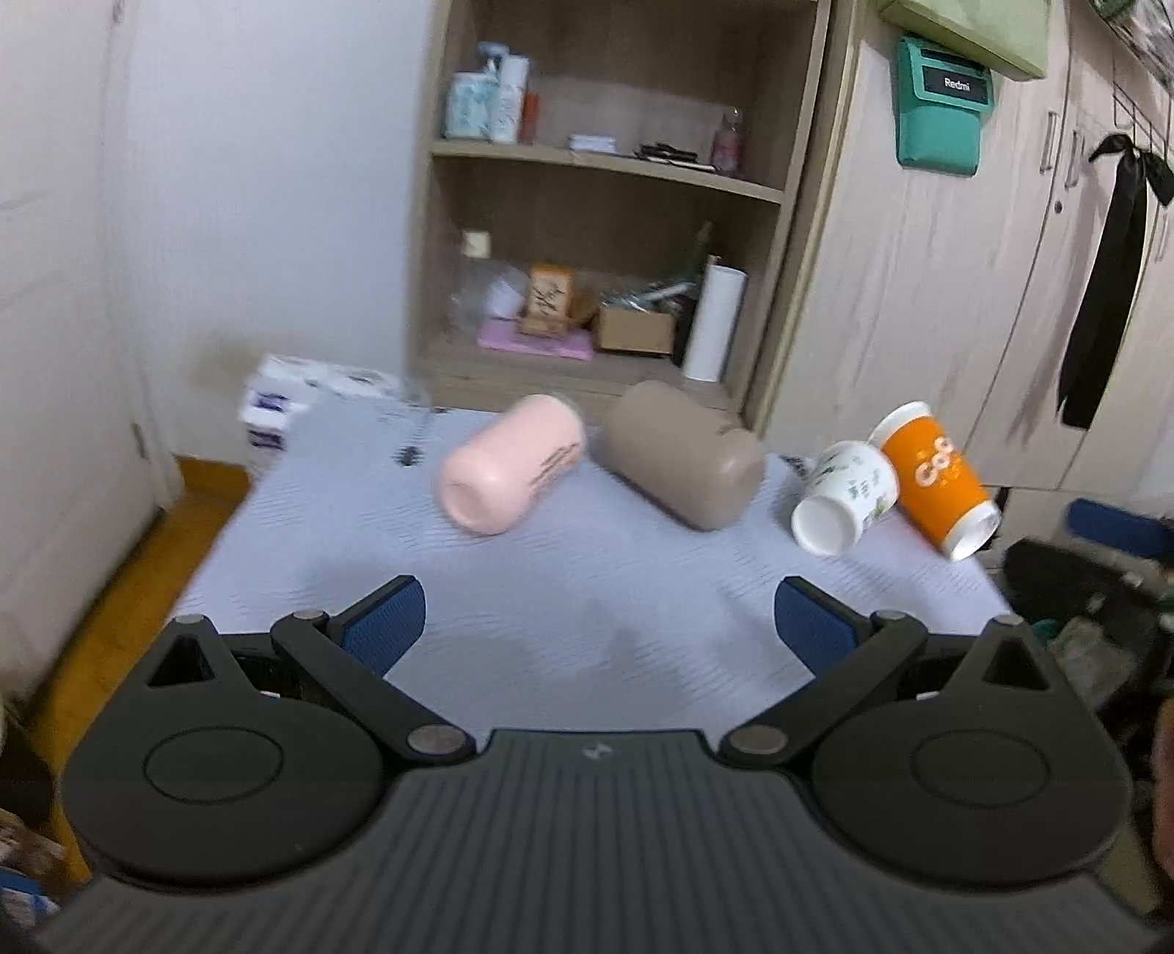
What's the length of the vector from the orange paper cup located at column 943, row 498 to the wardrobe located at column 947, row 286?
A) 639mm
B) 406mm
B) 406mm

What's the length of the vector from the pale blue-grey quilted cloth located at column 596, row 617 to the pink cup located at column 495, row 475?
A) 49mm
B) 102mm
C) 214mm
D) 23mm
B) 102mm

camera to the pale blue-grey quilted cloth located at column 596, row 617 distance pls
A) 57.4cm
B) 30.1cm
B) 30.1cm

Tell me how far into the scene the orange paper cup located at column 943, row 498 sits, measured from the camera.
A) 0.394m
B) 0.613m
A) 0.394m

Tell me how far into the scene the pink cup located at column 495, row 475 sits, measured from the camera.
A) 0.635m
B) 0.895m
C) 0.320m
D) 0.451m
C) 0.320m

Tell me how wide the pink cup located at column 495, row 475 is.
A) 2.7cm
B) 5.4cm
B) 5.4cm

